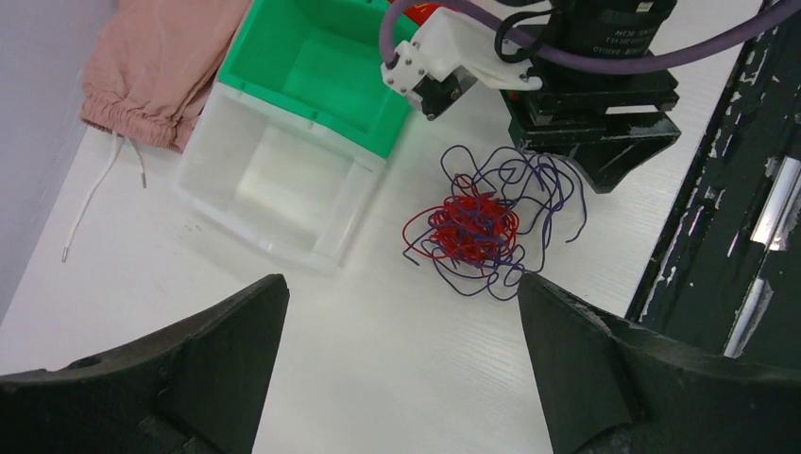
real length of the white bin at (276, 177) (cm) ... 18.4
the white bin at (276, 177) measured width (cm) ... 11.9
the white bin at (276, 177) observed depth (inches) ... 17.9
